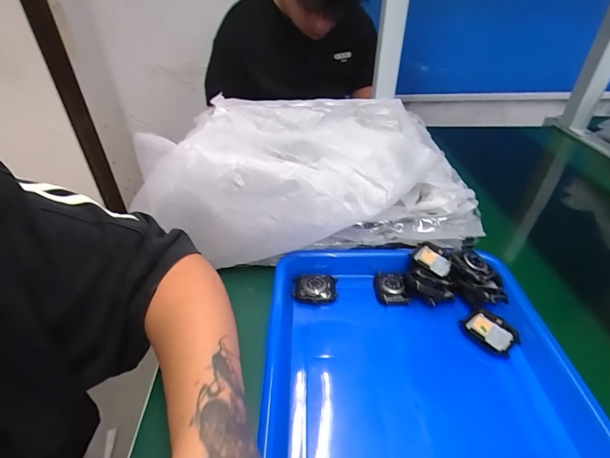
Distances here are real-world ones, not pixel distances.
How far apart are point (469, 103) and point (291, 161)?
117.4cm

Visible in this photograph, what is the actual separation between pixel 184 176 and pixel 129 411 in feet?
2.909

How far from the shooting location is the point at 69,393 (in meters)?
0.289

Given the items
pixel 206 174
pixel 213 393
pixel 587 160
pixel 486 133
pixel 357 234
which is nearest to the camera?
pixel 213 393

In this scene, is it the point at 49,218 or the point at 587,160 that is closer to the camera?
the point at 49,218

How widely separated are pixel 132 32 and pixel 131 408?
128.7cm

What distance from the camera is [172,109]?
139.4 cm

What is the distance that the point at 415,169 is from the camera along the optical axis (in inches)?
13.35

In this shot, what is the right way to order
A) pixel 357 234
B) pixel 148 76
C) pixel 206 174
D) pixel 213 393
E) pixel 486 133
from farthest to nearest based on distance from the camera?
pixel 148 76 → pixel 486 133 → pixel 357 234 → pixel 206 174 → pixel 213 393

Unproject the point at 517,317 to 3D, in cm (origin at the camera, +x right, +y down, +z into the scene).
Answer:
(20.1, 8.4, 33.0)

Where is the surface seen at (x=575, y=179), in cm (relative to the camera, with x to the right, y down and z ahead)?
(58.4, -10.7, 75.3)

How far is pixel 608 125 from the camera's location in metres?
0.685

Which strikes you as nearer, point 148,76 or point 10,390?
point 10,390

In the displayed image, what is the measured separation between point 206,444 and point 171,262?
0.164 m

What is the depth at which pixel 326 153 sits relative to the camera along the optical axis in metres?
0.368

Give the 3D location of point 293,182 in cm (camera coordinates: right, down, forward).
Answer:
(-1.1, -4.7, 35.2)

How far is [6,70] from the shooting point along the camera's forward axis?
950mm

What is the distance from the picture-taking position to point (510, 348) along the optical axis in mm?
315

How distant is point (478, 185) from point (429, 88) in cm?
80.4

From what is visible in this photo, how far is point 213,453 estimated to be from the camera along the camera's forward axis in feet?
0.517

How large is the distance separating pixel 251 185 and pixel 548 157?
75.5 centimetres

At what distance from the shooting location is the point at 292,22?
102.1 cm

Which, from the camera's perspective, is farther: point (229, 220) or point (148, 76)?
point (148, 76)
